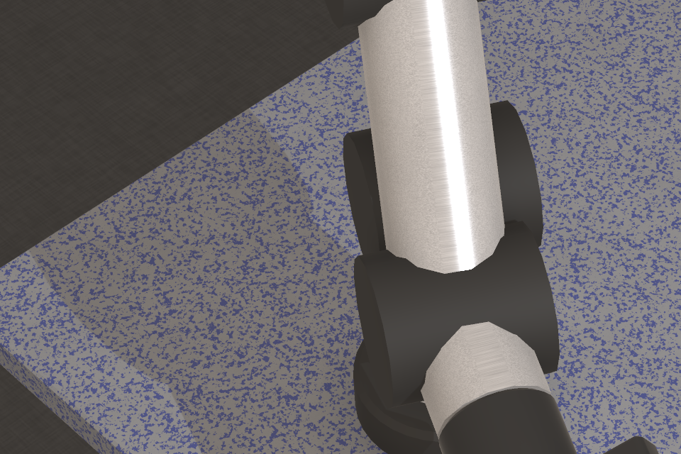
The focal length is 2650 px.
Distance from camera to the spot at pixel column 238, row 371: does it exceed 3 feet?
A) No B) Yes
B) Yes
Given the spot at pixel column 457, row 392 and the spot at pixel column 554, row 386, return the one closer to the camera.
A) the spot at pixel column 457, row 392 B) the spot at pixel column 554, row 386
A) the spot at pixel column 457, row 392
The spot at pixel column 482, row 367 vs the spot at pixel column 606, row 352: is the first one nearer the camera?
A) No B) Yes
B) Yes
How far is the spot at pixel column 362, row 361 from where the picture was taken?
A) 5 feet B) 1 foot C) 2 feet D) 3 feet
A) 5 feet
How far into the scene is the spot at pixel column 429, row 90, counting from the camera?
A) 5 feet B) 8 feet
A) 5 feet
Kindly provide the distance between the spot at pixel column 554, row 386 and the spot at pixel column 429, row 90. Roughly is fine.
1 foot
How far off is the spot at pixel column 457, row 392 from the spot at pixel column 238, row 371?
A) 1 foot B) 2 feet C) 4 feet
A) 1 foot
